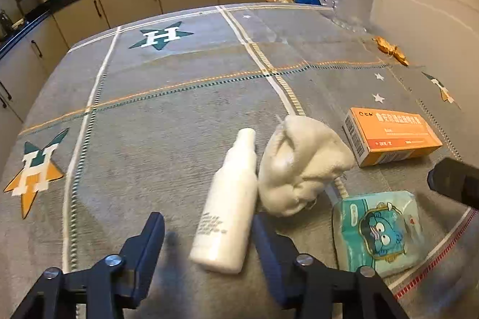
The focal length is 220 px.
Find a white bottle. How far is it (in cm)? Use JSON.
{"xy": [231, 209], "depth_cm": 11.5}
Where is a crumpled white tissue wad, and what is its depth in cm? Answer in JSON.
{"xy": [303, 166], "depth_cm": 10.0}
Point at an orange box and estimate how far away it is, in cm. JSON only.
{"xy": [392, 137], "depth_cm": 13.2}
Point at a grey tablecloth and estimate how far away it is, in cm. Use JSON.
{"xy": [153, 137], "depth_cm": 18.7}
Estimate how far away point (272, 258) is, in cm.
8.2
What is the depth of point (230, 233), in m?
0.11
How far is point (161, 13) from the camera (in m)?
1.16
